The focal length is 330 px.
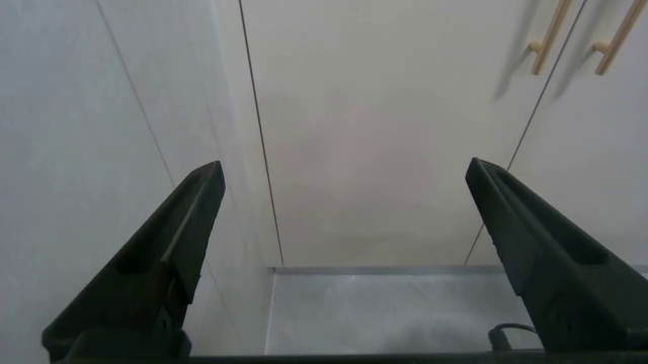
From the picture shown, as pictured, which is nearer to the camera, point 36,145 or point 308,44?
point 36,145

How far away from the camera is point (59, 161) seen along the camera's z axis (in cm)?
17.7

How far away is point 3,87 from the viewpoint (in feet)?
0.485

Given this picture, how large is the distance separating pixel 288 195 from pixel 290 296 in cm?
31.9

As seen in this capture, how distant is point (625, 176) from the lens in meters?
0.545

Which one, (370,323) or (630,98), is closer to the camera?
(630,98)

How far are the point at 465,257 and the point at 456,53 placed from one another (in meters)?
0.466

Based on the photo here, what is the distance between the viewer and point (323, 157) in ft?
1.750

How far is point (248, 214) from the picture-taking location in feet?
1.866

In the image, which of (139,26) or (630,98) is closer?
(139,26)

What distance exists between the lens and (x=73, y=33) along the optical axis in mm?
186

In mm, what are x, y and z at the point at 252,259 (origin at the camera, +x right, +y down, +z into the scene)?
(-128, 132, 604)

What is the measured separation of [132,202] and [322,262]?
0.533 meters

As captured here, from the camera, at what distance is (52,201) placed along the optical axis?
17.3cm

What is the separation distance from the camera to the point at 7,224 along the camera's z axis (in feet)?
0.492

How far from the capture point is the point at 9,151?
151 mm

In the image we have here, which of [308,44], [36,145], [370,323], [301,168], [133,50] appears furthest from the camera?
[370,323]

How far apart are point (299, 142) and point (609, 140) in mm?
480

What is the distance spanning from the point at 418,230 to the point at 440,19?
1.288ft

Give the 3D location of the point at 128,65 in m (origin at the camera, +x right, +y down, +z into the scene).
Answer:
(-0.140, -0.089, 0.235)

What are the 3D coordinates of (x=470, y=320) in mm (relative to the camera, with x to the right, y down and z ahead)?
(346, 310, 760)

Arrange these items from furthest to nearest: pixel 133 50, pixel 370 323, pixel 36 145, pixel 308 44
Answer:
1. pixel 370 323
2. pixel 308 44
3. pixel 133 50
4. pixel 36 145

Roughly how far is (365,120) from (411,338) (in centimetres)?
51.5
